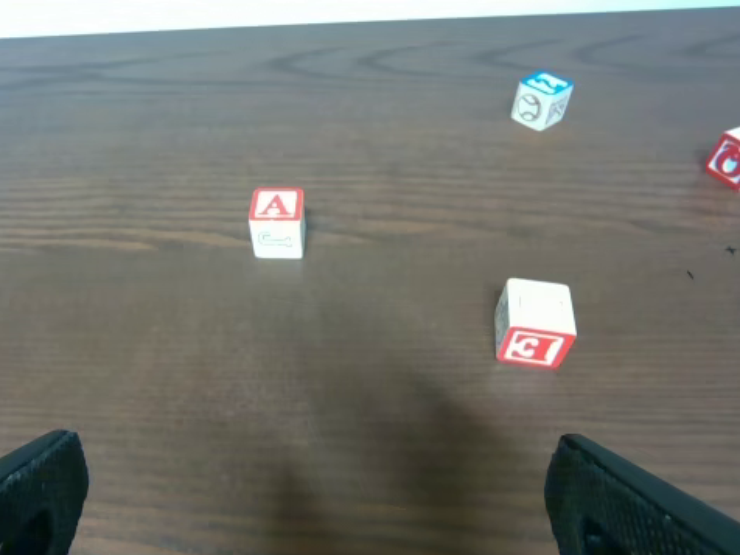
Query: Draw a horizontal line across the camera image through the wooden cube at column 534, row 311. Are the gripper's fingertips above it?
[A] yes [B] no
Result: [B]
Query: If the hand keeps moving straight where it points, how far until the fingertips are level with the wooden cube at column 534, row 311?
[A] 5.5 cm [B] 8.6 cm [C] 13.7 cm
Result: [C]
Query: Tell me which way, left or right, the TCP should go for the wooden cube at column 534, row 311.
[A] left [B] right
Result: [B]
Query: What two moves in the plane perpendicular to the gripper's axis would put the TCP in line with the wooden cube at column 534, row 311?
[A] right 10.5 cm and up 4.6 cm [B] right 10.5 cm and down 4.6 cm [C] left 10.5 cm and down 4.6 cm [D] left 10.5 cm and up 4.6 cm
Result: [B]
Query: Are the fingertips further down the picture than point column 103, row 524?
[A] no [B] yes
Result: [A]
